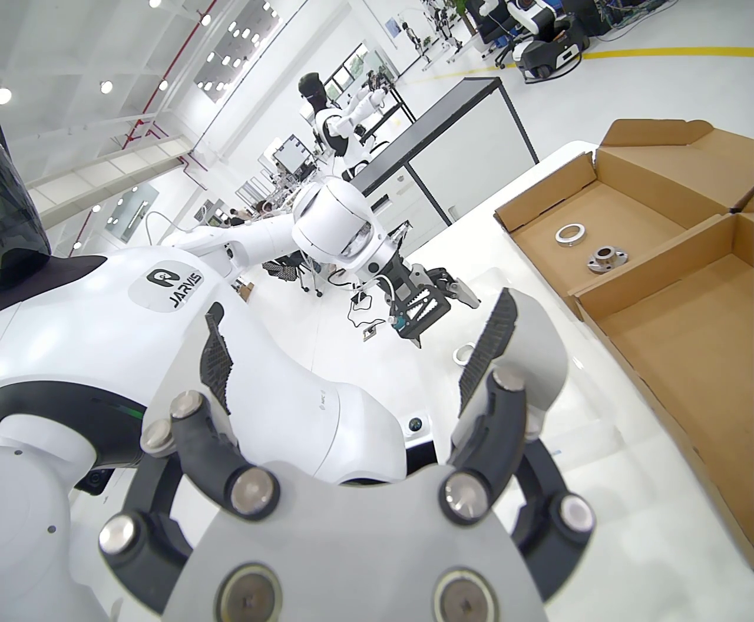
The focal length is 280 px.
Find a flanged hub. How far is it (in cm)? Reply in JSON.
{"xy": [607, 260], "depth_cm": 43.0}
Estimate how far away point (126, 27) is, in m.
3.22
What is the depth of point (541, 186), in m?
0.59
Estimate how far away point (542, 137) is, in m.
2.16
